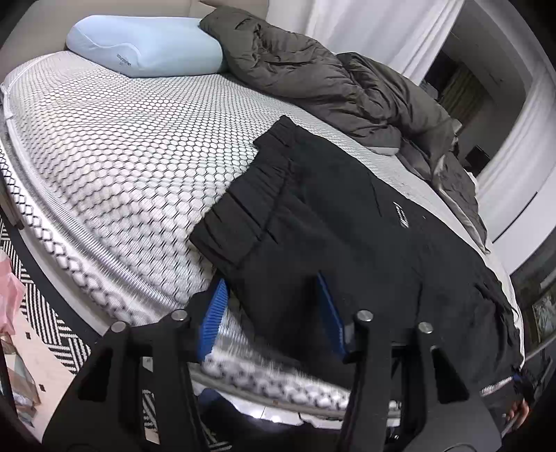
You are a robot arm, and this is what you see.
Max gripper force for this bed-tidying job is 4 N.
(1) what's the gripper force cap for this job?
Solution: 4 N
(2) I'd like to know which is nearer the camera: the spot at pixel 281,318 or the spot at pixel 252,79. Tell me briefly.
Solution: Going with the spot at pixel 281,318.
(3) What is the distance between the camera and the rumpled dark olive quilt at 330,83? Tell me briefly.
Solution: Close to 60.9 cm.
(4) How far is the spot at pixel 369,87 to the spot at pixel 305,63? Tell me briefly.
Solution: It's about 32.2 cm.
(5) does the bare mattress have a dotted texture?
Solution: yes, it's dotted all over
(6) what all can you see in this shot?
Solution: A bed with a textured white mattress, a pillow, a bunched-up quilt, a dark garment, white curtains, a patterned floor covering and black gripper fingers.
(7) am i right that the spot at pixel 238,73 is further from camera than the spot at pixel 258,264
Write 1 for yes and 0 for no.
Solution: 1
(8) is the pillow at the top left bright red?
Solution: no, it's light blue
